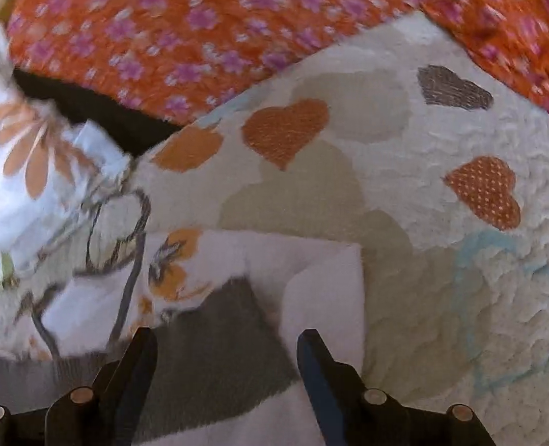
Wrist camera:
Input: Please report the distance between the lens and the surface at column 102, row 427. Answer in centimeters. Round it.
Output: Somewhere near 6 centimeters.
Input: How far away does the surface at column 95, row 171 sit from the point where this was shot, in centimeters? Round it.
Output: I'd say 35 centimeters.
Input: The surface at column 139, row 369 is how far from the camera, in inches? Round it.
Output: The camera is 3 inches from the surface at column 139, row 369.
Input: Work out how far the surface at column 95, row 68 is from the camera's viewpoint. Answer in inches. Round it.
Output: I'd say 13 inches.
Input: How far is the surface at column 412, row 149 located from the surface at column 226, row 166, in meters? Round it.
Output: It comes to 0.16 meters.
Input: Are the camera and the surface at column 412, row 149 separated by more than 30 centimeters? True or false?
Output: false
